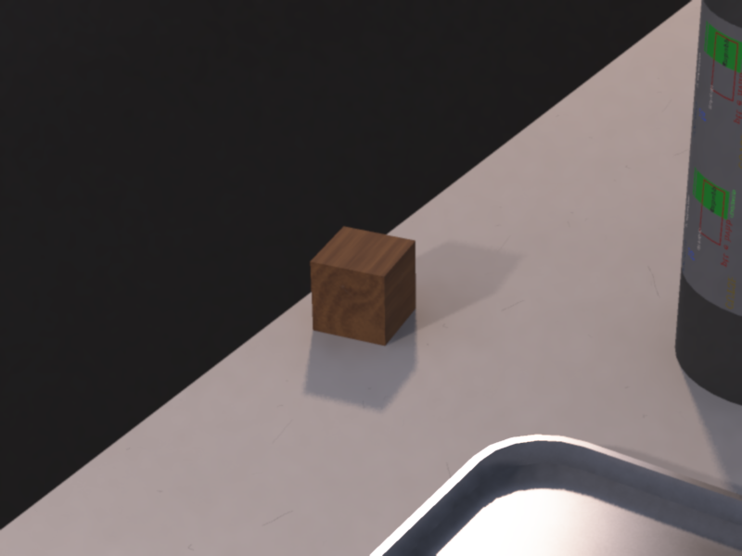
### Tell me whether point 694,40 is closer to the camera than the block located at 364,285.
No

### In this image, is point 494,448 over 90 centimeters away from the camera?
No

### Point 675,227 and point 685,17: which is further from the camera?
Point 685,17

